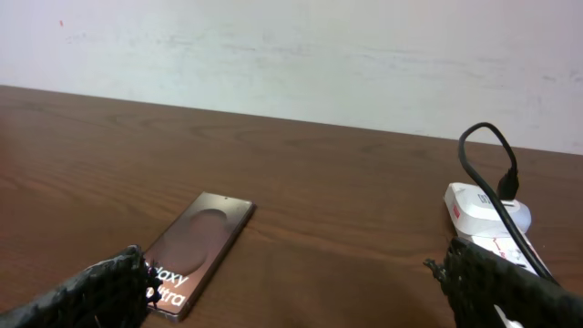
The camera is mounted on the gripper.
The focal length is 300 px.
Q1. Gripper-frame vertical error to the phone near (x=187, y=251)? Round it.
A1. 14 centimeters down

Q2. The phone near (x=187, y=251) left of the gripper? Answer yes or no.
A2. Yes

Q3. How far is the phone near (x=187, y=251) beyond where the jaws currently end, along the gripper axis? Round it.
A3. 17 centimeters

